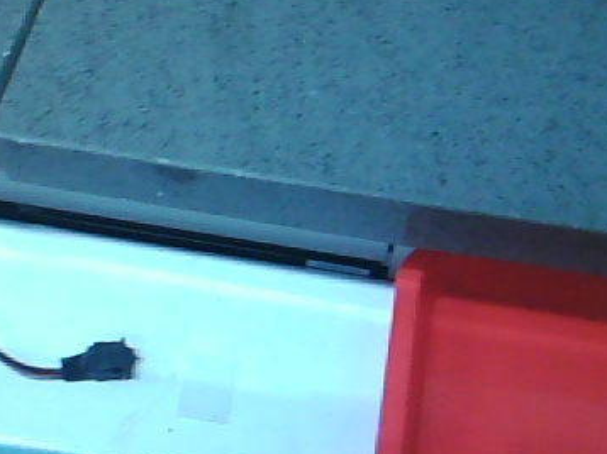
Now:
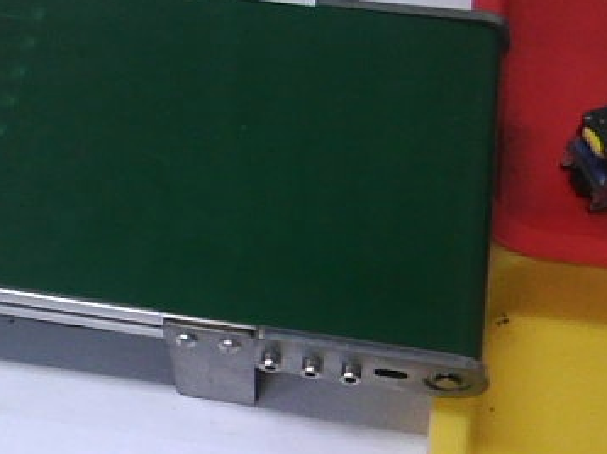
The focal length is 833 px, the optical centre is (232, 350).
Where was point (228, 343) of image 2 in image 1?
out of view
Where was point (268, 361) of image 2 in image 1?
out of view
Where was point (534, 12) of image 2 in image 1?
[445, 406]
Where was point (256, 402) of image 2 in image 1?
out of view
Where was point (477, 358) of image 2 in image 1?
out of view
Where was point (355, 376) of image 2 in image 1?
out of view
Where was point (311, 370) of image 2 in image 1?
out of view
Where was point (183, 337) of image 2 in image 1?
out of view
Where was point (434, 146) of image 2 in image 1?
out of view
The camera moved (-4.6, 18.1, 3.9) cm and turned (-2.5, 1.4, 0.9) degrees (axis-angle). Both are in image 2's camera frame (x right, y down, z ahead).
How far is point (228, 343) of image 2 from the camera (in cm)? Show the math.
Match in image 1: out of view, so can't triangulate
Depth by eye ≈ 29.3 cm
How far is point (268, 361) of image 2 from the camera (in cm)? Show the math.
Match in image 1: out of view, so can't triangulate
Depth by eye ≈ 29.3 cm
